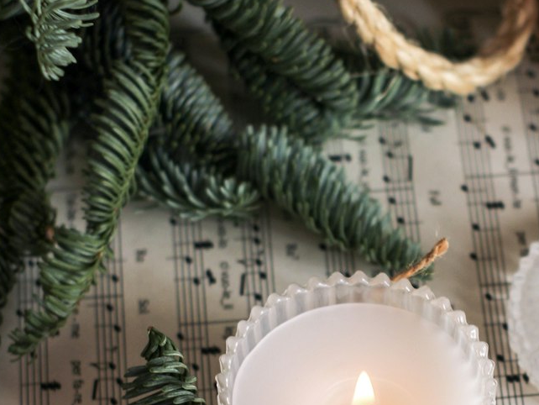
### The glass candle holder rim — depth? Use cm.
53.5 centimeters.

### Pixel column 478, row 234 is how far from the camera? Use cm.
60.3 centimeters.

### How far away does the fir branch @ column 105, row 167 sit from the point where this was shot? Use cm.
53.6 centimeters.

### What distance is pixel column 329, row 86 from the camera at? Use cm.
57.9 centimeters.

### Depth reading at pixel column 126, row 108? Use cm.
54.2 centimeters.

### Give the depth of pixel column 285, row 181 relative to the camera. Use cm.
57.4 centimeters.

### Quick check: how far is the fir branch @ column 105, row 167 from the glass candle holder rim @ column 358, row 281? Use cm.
8.8 centimeters.

